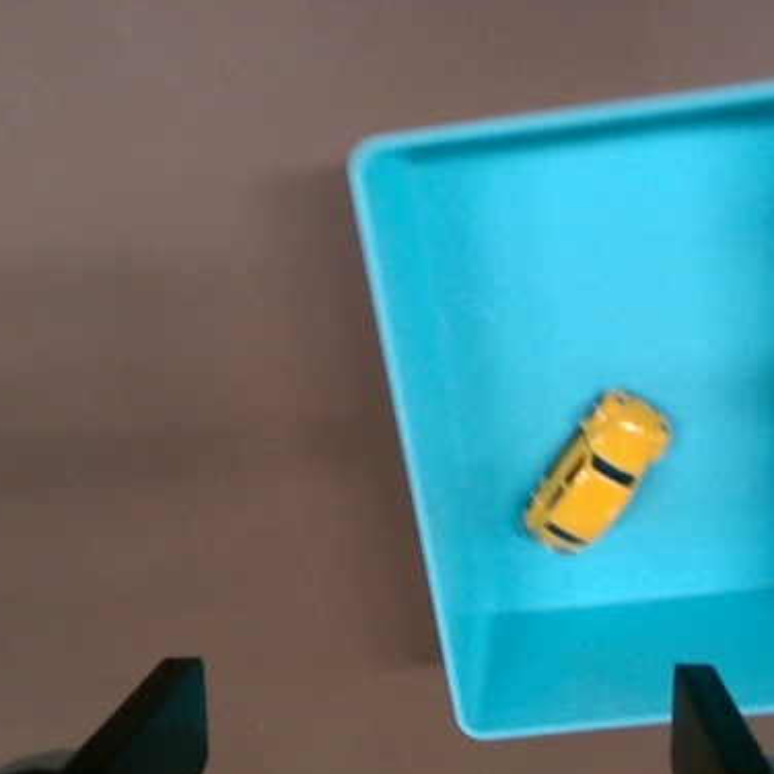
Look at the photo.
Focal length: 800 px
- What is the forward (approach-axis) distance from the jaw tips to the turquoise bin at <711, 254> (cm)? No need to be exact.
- 30 centimetres
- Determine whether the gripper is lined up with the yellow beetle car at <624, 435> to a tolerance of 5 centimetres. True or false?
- False
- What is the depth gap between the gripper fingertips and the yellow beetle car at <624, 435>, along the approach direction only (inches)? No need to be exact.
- 12 inches
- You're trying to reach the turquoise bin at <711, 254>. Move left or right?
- Right
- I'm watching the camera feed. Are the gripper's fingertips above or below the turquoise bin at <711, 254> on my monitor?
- Below
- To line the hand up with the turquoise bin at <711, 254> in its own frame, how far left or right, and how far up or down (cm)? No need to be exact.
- Right 13 centimetres / up 10 centimetres
